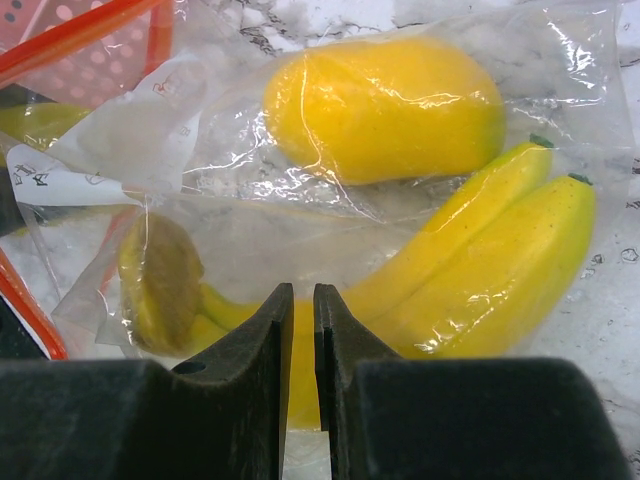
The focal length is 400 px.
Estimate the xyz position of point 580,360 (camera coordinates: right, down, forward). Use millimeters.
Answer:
(111, 51, 167)

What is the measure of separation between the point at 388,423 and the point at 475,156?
0.149 meters

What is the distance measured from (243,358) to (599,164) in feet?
0.582

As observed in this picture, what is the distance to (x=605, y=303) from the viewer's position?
165mm

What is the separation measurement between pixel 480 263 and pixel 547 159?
0.048 m

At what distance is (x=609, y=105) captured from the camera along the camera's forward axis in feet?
0.570

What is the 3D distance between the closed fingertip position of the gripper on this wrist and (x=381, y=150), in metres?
0.068

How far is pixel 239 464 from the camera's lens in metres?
0.062

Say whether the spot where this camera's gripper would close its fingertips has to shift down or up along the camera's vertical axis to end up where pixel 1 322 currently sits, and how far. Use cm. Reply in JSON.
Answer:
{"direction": "down", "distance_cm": 5.8}

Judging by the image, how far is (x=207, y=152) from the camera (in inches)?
10.90

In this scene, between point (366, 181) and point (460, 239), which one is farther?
point (366, 181)

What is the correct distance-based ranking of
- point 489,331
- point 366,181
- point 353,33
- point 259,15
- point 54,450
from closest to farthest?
1. point 54,450
2. point 489,331
3. point 366,181
4. point 353,33
5. point 259,15

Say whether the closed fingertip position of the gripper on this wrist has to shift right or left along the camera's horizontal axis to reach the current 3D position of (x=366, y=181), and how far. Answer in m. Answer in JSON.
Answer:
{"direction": "right", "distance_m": 0.028}

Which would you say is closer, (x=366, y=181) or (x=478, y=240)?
(x=478, y=240)

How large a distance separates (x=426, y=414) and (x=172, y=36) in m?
0.353

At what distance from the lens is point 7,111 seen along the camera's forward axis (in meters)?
0.181

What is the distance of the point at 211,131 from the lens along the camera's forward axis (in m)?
0.278

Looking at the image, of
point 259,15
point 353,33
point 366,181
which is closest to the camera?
point 366,181

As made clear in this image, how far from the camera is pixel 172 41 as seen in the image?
309 mm

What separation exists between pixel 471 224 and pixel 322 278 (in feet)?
0.327

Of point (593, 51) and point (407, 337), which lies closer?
point (407, 337)

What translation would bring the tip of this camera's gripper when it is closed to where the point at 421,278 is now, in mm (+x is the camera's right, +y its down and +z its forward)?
(45, -4, 3)

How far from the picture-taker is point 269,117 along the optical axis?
0.191 m

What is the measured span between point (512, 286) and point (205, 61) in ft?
0.866

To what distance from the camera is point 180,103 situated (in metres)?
0.288

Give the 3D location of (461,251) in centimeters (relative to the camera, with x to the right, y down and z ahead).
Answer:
(5.2, 0.4, 14.7)

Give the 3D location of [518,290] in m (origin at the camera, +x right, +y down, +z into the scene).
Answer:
(0.067, 0.017, 0.134)
